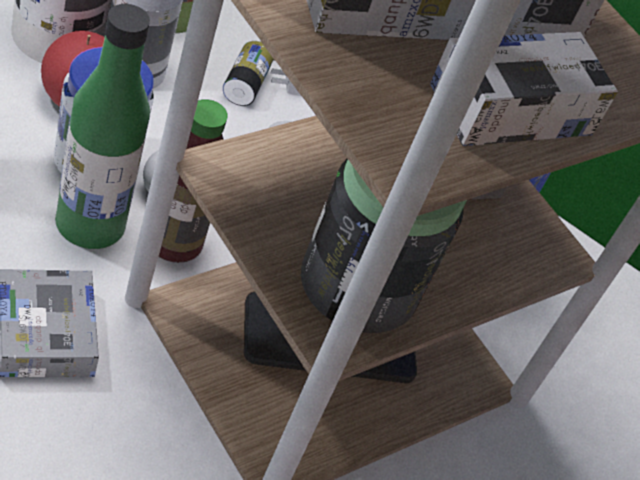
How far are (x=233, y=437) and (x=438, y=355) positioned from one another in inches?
7.98

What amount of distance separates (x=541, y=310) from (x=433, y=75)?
16.91 inches

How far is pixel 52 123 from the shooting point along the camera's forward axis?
1.160m

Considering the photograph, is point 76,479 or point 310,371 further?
point 76,479

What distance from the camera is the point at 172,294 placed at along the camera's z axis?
106.5 centimetres

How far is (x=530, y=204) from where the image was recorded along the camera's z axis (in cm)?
99.1

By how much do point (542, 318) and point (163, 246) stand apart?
1.136 feet

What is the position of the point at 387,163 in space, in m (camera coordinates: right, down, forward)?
(0.038, -0.043, 0.734)

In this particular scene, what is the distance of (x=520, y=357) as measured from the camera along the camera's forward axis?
1126 mm

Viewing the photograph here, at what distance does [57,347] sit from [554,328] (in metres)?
0.386

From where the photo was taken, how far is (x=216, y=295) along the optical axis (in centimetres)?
107.6

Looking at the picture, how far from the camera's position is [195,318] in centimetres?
105.5

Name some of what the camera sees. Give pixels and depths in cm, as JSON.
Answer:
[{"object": "battery", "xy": [247, 74], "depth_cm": 121.7}]

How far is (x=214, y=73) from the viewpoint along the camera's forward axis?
125.5 centimetres

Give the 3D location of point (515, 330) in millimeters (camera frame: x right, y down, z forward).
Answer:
(173, 80, 1144)

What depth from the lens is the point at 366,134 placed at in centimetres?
74.4

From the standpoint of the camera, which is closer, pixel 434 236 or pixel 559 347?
pixel 434 236

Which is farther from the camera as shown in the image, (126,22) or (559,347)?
(559,347)
